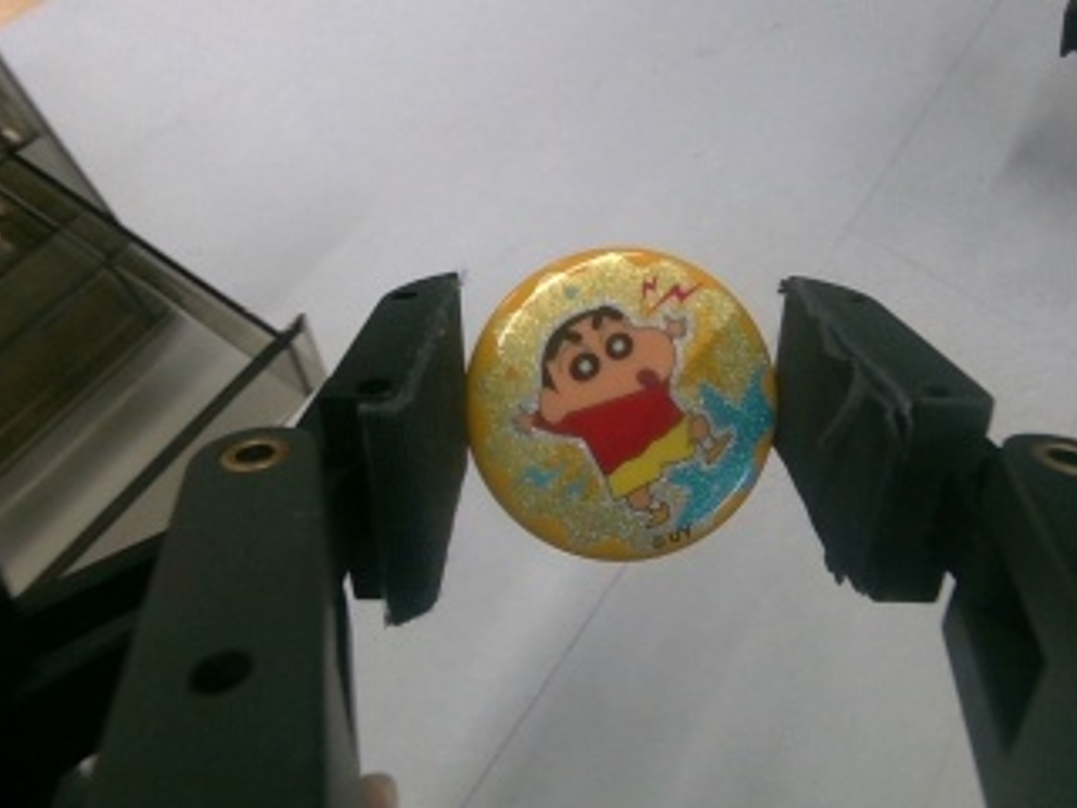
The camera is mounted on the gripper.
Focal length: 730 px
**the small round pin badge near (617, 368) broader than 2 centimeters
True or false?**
true

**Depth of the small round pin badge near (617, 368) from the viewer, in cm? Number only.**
9.3

